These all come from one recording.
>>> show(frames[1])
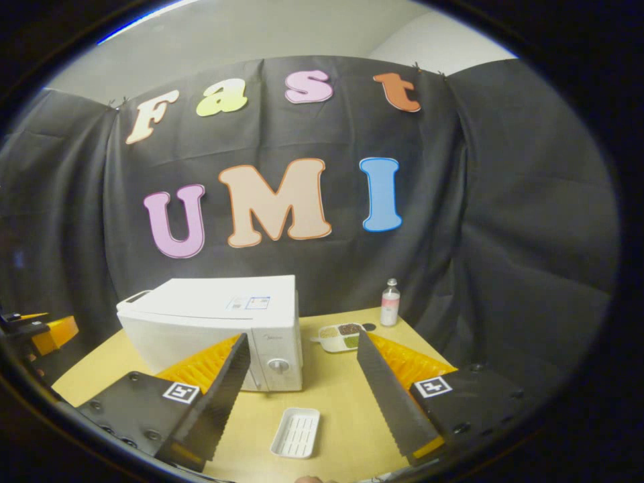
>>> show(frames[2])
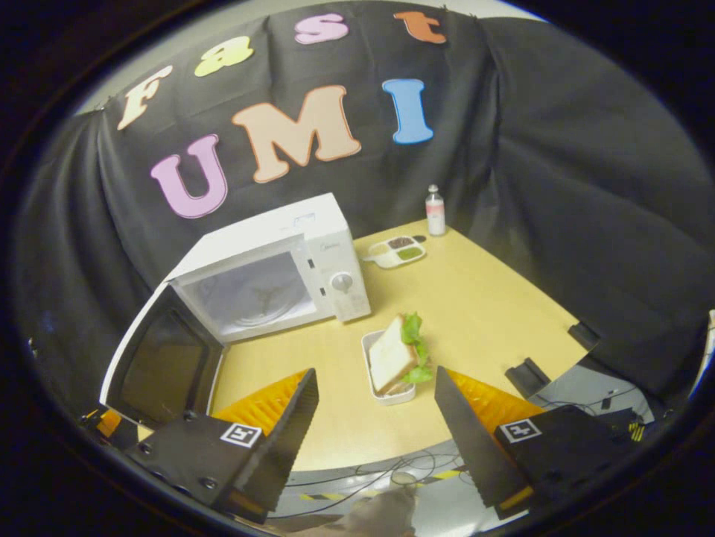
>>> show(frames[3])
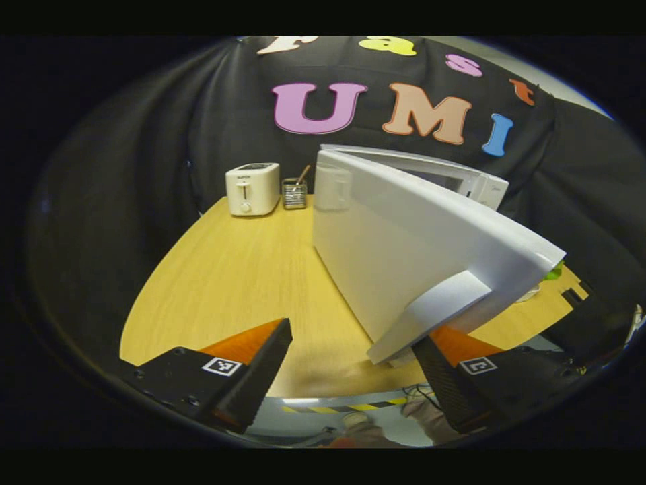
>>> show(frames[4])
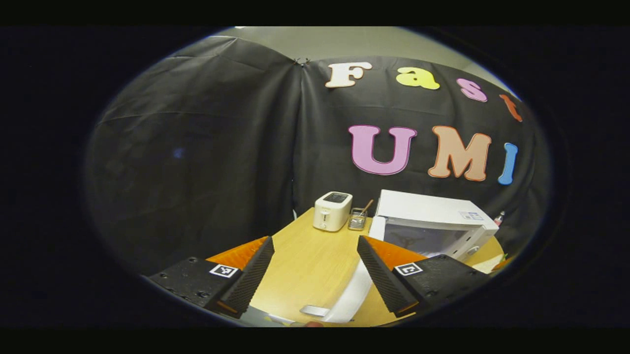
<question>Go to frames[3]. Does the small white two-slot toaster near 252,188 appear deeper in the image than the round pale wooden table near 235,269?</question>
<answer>yes</answer>
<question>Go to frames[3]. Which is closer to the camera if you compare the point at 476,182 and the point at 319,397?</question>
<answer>The nearer one is the point at 319,397.</answer>
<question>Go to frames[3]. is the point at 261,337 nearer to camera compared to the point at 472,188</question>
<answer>yes</answer>
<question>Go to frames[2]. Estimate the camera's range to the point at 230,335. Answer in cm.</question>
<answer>Its depth is about 51.7 centimetres.</answer>
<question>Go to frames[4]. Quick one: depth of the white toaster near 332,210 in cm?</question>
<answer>58.5 centimetres or so.</answer>
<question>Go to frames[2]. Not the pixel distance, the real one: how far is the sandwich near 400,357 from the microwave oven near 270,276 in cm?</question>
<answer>Around 52.8 centimetres, point to point.</answer>
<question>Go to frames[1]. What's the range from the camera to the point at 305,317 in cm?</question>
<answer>That's 77.9 centimetres.</answer>
